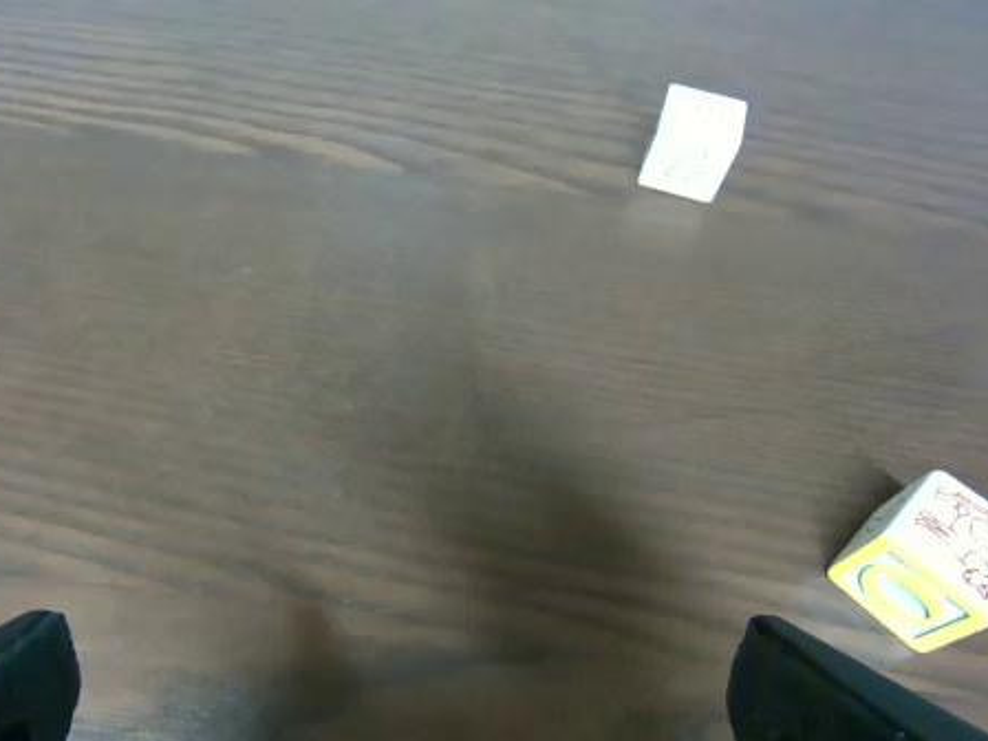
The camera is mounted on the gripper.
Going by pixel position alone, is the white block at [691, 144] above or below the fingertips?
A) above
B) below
A) above

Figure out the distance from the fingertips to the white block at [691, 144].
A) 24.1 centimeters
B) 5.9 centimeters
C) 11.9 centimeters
A) 24.1 centimeters

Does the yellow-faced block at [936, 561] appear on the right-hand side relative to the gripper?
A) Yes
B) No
A) Yes

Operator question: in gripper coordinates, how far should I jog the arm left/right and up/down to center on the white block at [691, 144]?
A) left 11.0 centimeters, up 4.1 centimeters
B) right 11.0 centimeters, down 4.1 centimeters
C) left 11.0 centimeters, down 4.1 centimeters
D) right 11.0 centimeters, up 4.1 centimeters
D) right 11.0 centimeters, up 4.1 centimeters

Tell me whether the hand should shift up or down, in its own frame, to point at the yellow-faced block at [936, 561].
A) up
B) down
B) down

